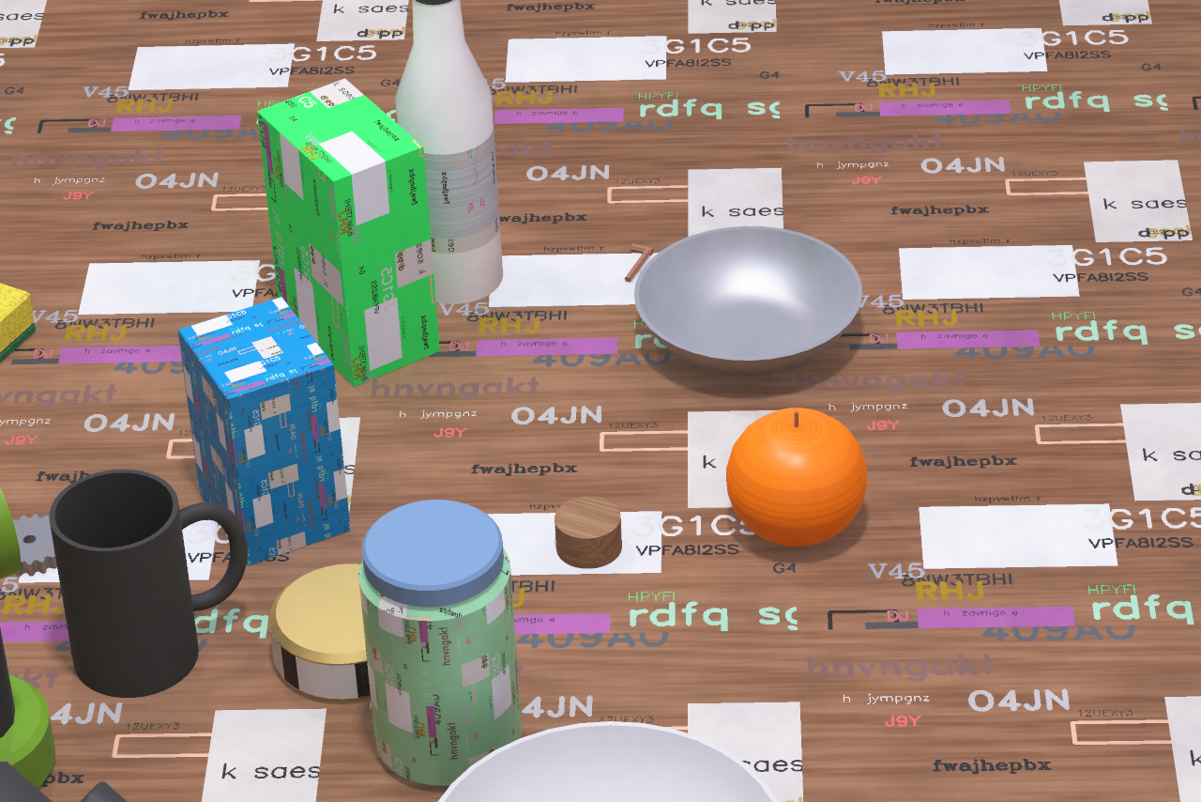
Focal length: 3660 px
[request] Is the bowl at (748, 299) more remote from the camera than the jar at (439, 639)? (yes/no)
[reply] yes
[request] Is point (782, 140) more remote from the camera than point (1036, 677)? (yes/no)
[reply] yes
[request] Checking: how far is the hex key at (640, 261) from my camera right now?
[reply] about 2.36 m
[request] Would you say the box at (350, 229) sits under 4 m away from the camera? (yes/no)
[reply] yes
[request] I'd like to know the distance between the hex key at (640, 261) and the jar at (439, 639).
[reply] about 0.51 m
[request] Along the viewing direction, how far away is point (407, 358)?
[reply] about 2.29 m
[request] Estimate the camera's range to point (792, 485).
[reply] about 2.09 m
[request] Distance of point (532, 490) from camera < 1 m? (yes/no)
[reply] no
